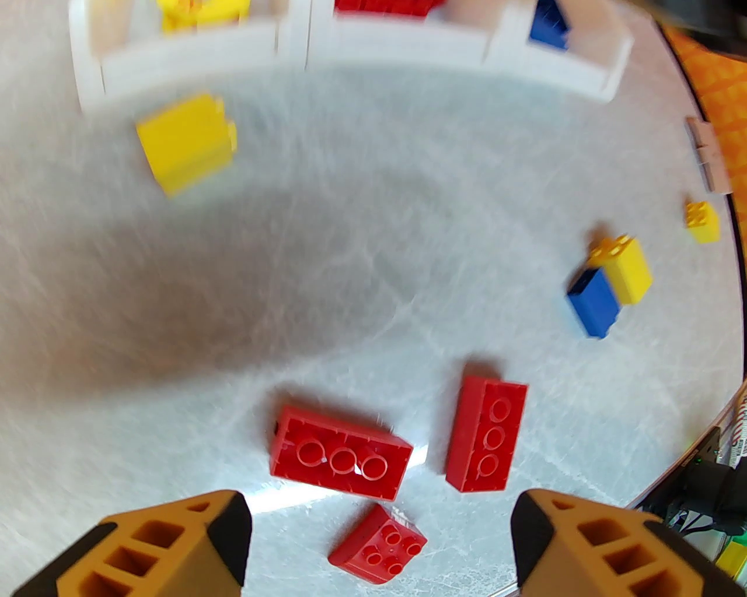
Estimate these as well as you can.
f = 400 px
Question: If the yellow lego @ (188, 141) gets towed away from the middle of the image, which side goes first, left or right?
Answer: left

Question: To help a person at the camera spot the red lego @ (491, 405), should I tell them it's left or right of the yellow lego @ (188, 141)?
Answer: right

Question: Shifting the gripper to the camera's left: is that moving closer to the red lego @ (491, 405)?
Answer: no

